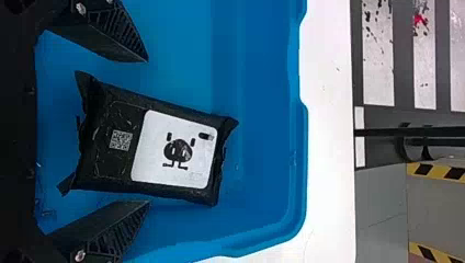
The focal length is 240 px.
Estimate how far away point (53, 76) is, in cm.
17.9
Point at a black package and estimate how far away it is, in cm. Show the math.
Position in the image: (152, 141)
Opposite edges: (79, 134), (224, 156)
Apparent span = √((224 − 79)² + (156 − 134)²) = 147 px
Actual span ≈ 11.7 cm
Depth = focal length × actual span ÷ apparent span = 240 × 11.7 ÷ 147 = 19.1 cm
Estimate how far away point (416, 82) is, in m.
2.024
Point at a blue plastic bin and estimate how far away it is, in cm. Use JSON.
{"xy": [222, 43], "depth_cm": 25.4}
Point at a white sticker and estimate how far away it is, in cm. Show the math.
Position in the image: (173, 160)
Opposite edges: (138, 144), (212, 161)
Apparent span = √((212 − 138)² + (161 − 144)²) = 76 px
Actual span ≈ 6.7 cm
Depth = focal length × actual span ÷ apparent span = 240 × 6.7 ÷ 76 = 21.2 cm
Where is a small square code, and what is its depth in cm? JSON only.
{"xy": [122, 137], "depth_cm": 17.3}
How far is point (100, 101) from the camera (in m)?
0.164
